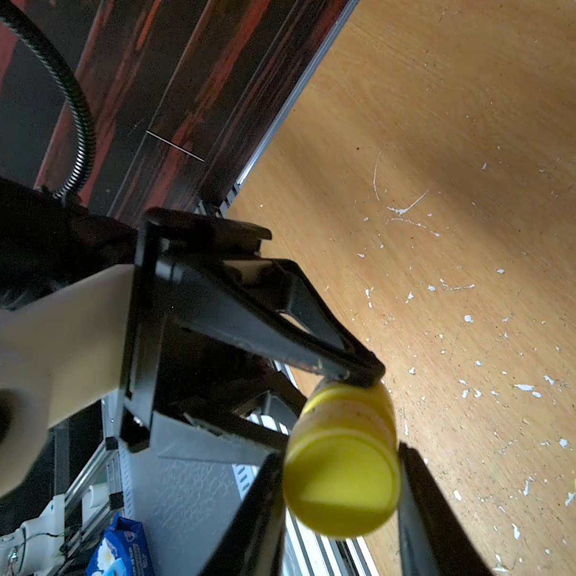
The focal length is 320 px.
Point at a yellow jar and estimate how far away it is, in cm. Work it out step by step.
Pixel: (342, 481)
Endpoints: (285, 456), (399, 462)
Size in the image = sqrt((399 - 285)^2 + (462 - 456)^2) = 114 px
True size: about 2.9 cm
Depth = focal length * true size / size in the image = 320 * 2.9 / 114 = 8.1 cm
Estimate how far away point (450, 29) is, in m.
0.39
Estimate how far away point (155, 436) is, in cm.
13.3
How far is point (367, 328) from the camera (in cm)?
39.3
